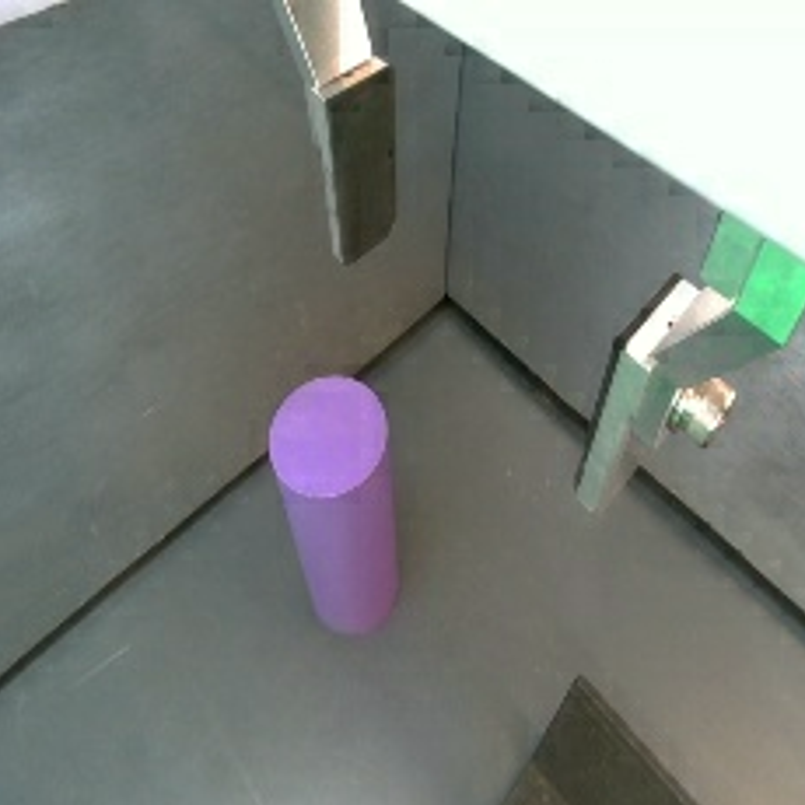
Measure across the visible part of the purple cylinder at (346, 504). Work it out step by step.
Actual size ≈ 4.4 cm
Edges: (289, 510), (390, 501)
Apparent size = √((390 − 289)² + (510 − 501)²) = 101 px
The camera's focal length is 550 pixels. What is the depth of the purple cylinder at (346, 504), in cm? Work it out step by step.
Depth = focal length × actual size / apparent size = 550 × 4.4 / 101 = 24.0 cm
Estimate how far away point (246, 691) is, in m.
0.281
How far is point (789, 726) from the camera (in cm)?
27.4
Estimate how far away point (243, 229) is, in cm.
33.1
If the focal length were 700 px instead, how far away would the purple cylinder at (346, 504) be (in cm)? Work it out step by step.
Depth = focal length × actual size / apparent size = 700 × 4.4 / 101 = 30.5 cm
